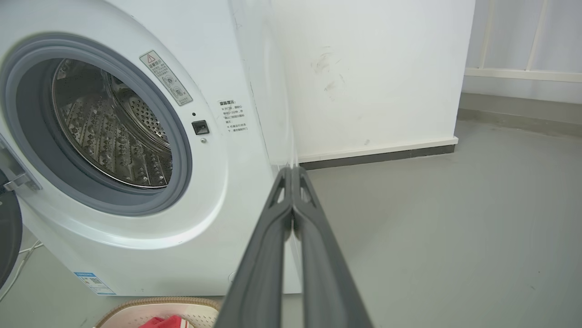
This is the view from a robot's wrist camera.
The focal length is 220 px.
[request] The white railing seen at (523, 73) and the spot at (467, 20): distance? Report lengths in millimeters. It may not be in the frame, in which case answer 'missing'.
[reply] roughly 676 mm
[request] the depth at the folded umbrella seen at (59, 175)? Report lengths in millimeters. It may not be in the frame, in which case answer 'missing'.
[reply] missing
